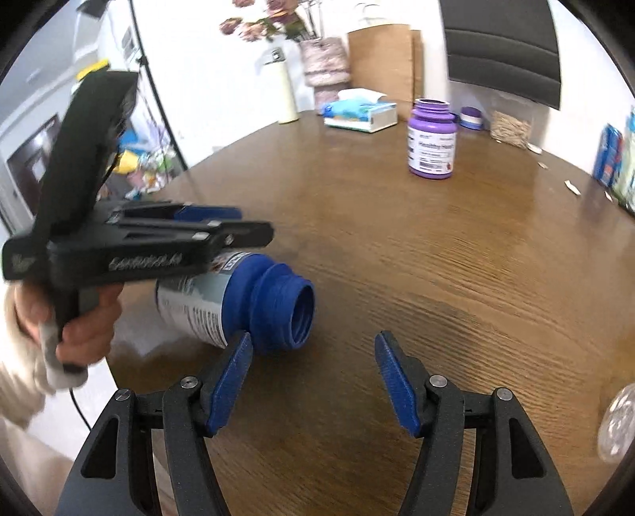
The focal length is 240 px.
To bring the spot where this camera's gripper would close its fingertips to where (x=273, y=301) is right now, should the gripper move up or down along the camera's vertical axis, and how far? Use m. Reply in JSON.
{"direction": "up", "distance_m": 0.021}

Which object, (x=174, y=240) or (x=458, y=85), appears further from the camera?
(x=458, y=85)

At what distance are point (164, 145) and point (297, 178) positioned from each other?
1836mm

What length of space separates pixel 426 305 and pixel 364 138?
36.0cm

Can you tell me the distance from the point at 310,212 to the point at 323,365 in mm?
166

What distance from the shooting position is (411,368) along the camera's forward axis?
7.8 cm

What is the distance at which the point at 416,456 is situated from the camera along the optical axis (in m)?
0.093

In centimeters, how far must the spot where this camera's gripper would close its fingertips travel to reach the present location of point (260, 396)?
5.4

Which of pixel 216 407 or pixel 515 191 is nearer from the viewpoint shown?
pixel 216 407

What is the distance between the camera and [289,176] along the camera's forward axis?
329mm

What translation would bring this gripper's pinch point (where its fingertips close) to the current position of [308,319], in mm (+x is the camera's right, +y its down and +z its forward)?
(-4, -7, 12)

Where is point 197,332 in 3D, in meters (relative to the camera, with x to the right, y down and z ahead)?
(-0.063, 0.034, 0.120)

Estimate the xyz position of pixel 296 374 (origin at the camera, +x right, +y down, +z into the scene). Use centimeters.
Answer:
(-1.0, 6.5, 14.1)

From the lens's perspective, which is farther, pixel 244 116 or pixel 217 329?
pixel 244 116

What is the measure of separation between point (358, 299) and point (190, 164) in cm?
183.0

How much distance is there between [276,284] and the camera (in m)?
0.122

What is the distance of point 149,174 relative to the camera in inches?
60.69

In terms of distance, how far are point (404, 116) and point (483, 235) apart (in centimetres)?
42.9

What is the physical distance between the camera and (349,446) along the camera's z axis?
10.6cm

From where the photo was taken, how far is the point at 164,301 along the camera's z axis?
0.400ft

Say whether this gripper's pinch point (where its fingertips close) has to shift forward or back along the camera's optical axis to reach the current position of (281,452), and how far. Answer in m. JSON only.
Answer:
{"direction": "back", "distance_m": 0.021}

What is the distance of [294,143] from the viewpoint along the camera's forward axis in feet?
1.429

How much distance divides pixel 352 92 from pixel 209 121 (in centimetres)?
101.0

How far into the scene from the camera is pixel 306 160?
36.1 cm

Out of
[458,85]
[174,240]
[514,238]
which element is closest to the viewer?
[174,240]

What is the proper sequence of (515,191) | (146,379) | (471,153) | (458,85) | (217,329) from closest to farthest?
(217,329), (146,379), (515,191), (471,153), (458,85)

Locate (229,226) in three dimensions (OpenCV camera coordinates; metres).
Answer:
(-0.049, -0.025, 0.137)
